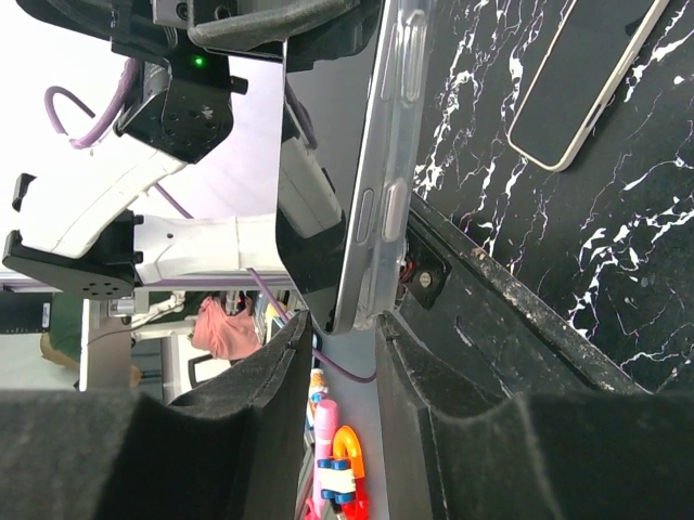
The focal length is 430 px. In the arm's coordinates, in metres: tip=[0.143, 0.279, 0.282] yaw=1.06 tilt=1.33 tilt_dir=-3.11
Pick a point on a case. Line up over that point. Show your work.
Case: at (388, 140)
Going straight down, the gripper lands at: (343, 320)
Offset right in the picture ≈ 0.046 m
Offset up in the picture ≈ 0.047 m
Picture right, in the arm's axes = (cos(yaw), sin(yaw)) = (cos(1.06), sin(1.06)) = (0.489, 0.872)
Picture up, in the arm's axes = (-sin(yaw), cos(yaw)) = (-0.872, 0.489)
Move = offset right × picture right + offset up × picture up = 0.046 × (0.489, 0.872) + 0.047 × (-0.872, 0.489) = (-0.018, 0.063) m
Target = tip + move = (0.143, 0.279) + (-0.018, 0.063) = (0.125, 0.342) m
Distance to move = √((-0.018)² + 0.063²) = 0.066 m
Lined up before moving (within 0.02 m)? 0.066 ≥ 0.02, so no
